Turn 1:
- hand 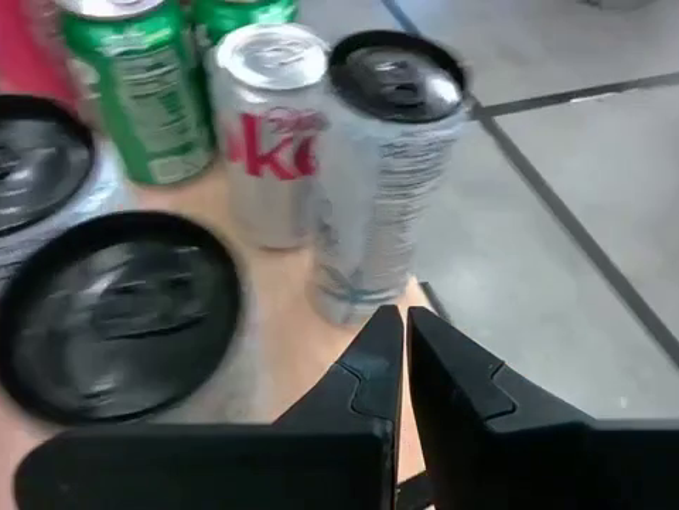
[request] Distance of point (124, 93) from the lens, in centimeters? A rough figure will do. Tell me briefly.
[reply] The photo places point (124, 93) at a depth of 25 centimetres.
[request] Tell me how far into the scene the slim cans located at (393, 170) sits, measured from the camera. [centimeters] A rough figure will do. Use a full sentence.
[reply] In this image, the depth of the slim cans located at (393, 170) is roughly 16 centimetres.
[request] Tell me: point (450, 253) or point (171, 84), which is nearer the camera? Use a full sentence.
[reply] From the camera's viewpoint, the closer of point (450, 253) and point (171, 84) is point (171, 84).
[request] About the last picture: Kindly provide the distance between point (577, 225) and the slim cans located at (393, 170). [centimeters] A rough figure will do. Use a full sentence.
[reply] The vector from point (577, 225) to the slim cans located at (393, 170) has a length of 170 centimetres.
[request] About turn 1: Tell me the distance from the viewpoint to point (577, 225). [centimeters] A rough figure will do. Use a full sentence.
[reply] Relative to the camera, point (577, 225) sits at a depth of 163 centimetres.
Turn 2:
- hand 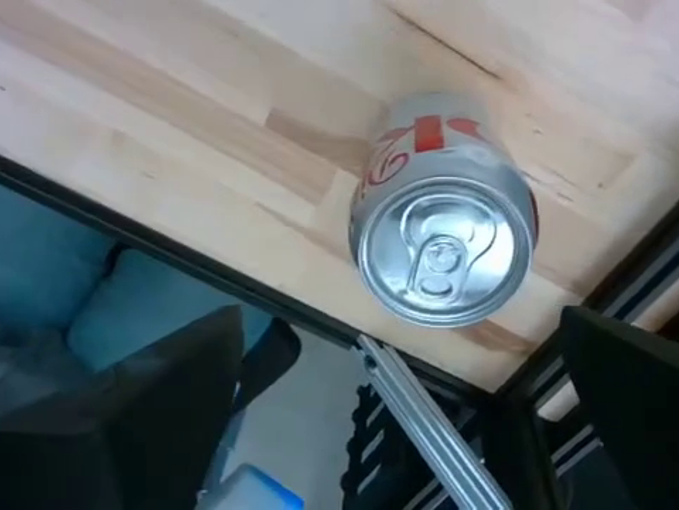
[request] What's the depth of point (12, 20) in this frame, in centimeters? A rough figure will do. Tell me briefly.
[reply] Point (12, 20) appears at a camera distance of 26 centimetres.
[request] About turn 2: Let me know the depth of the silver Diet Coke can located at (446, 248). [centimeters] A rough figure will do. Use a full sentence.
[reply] The distance from the camera to the silver Diet Coke can located at (446, 248) is 15 centimetres.
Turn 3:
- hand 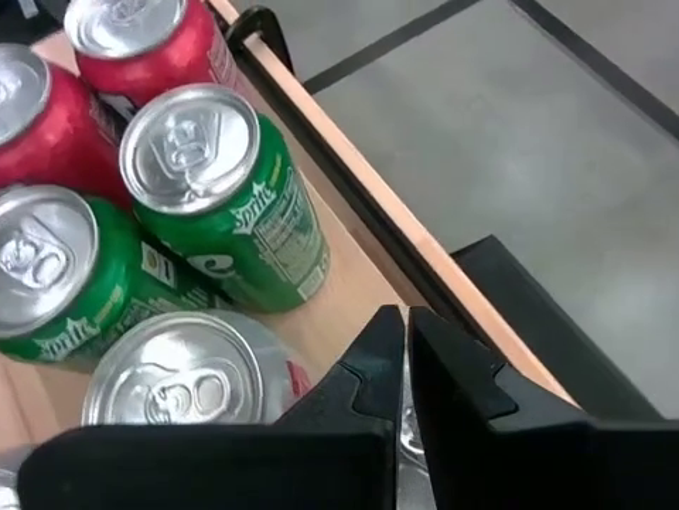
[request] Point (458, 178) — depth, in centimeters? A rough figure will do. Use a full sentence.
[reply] In this image, the depth of point (458, 178) is roughly 141 centimetres.
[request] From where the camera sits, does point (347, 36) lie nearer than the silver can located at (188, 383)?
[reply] Nope
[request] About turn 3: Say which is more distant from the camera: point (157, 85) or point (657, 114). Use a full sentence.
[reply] Given point (157, 85) and point (657, 114), the farther one from the lens is point (657, 114).
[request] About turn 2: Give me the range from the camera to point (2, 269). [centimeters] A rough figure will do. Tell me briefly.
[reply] Point (2, 269) is at a depth of 51 centimetres.
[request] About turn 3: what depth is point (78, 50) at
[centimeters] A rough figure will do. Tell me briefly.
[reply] The range from the camera to point (78, 50) is 20 centimetres.
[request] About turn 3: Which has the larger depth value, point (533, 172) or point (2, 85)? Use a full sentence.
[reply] Of point (533, 172) and point (2, 85), the camera is farther from point (533, 172).
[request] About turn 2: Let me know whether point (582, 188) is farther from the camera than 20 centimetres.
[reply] Yep
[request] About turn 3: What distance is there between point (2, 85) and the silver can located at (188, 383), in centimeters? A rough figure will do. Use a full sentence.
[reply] The direct distance between point (2, 85) and the silver can located at (188, 383) works out to 16 centimetres.
